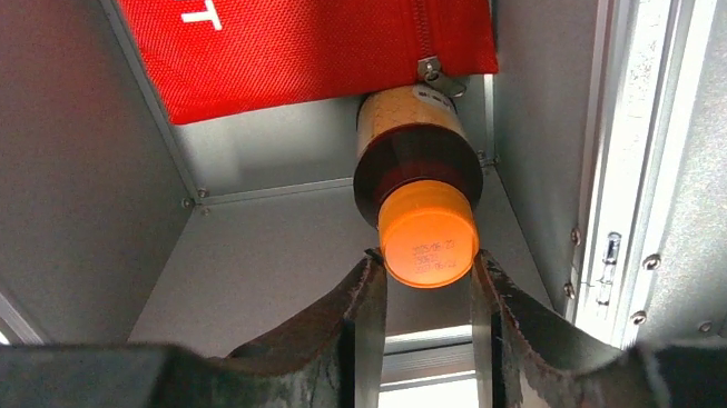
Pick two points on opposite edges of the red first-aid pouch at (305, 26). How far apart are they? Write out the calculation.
Actual size ≈ 13.6 cm
Opposite edges: (128, 26), (490, 26)
Apparent size = 490 - 128 = 362 px
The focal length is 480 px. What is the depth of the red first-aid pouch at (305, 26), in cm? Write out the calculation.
Depth = focal length × actual size / apparent size = 480 × 13.6 / 362 = 18.0 cm
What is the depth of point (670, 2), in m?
0.09
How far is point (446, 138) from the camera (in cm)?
16.1
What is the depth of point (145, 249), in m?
0.19
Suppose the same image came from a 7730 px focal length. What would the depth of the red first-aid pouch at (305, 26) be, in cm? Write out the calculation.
Depth = focal length × actual size / apparent size = 7730 × 13.6 / 362 = 290.4 cm
